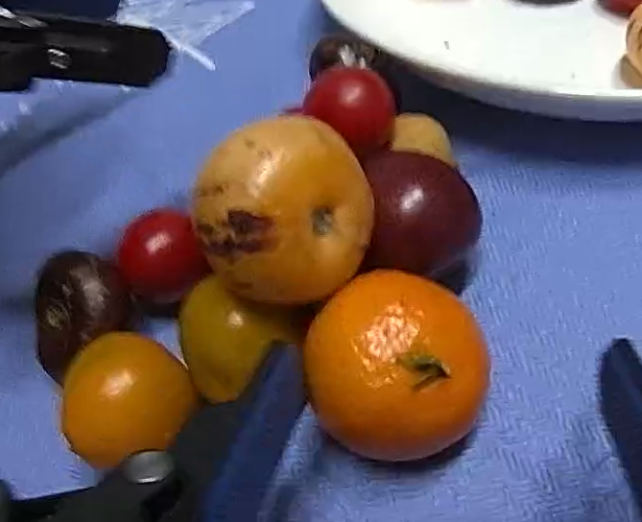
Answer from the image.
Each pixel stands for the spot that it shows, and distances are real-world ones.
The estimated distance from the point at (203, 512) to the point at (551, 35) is 233mm.
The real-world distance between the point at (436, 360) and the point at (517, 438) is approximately 41mm.
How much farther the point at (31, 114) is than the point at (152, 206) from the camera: 68mm.
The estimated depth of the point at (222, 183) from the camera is 124mm.
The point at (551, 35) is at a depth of 229mm.
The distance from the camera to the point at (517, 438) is 143mm.
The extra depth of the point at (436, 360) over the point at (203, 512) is 47mm.
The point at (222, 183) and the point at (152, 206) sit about 113mm from each other.
